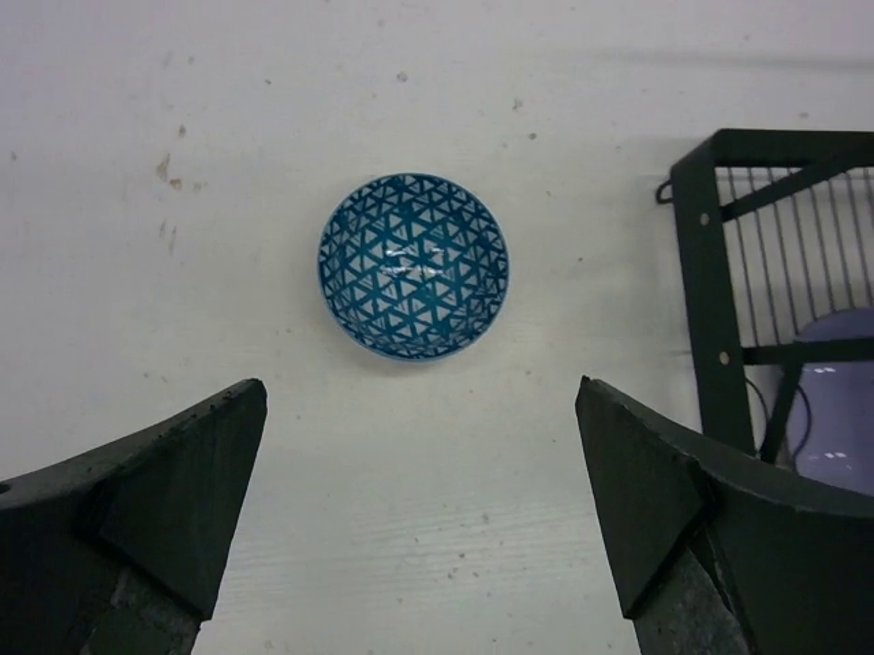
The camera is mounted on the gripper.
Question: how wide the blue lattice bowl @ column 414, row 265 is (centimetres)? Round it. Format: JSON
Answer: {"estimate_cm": 11}

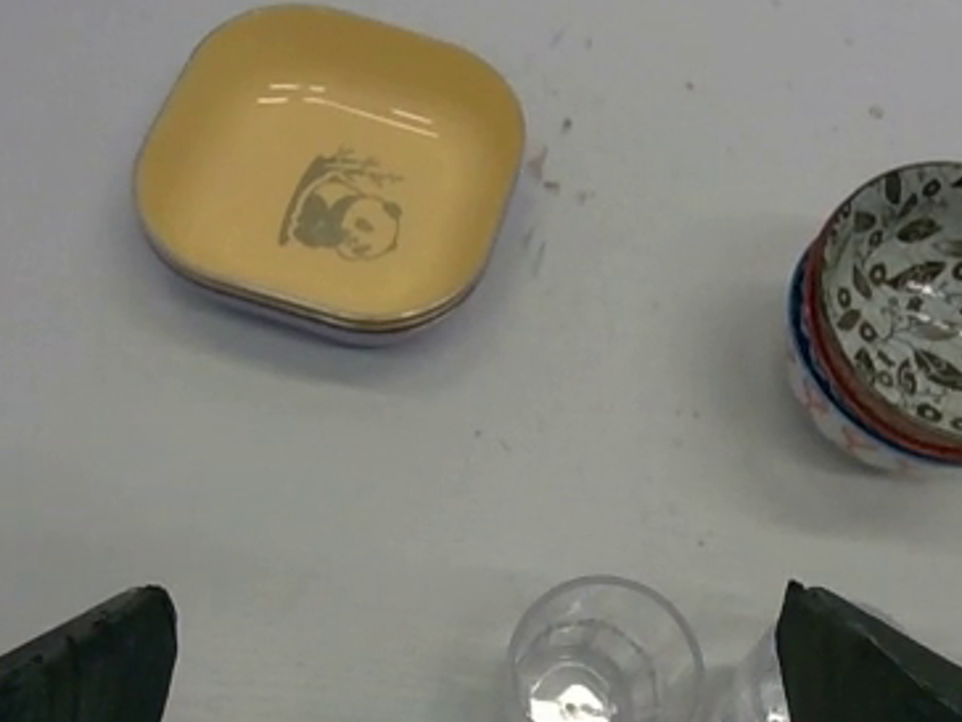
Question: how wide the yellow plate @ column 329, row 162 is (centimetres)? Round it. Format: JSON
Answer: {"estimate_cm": 14}

